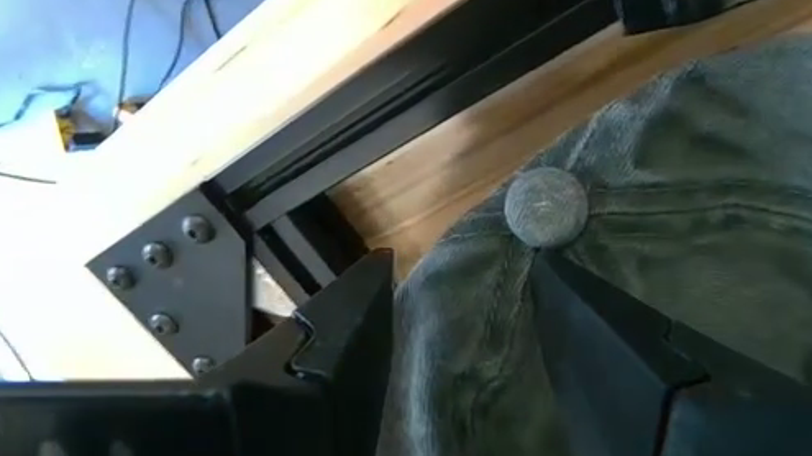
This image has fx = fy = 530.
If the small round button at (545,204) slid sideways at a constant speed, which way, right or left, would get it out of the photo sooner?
Right
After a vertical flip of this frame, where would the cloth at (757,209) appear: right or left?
Right
